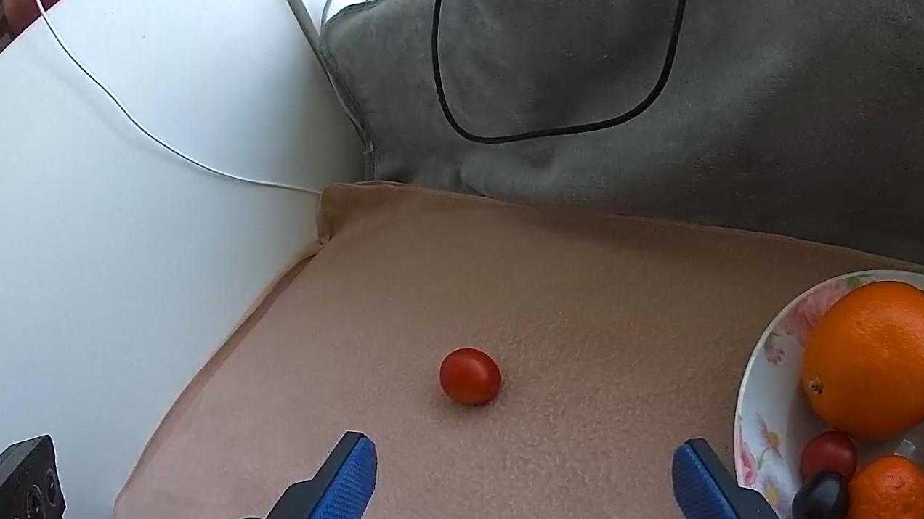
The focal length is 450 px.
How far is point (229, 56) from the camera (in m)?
0.285
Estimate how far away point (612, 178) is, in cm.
25.2
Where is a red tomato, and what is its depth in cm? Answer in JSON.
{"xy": [471, 377], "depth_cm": 23.1}
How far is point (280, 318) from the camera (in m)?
0.366
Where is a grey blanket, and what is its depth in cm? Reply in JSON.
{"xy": [866, 88], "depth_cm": 12.9}
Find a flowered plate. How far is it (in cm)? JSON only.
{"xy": [777, 419], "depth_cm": 16.0}
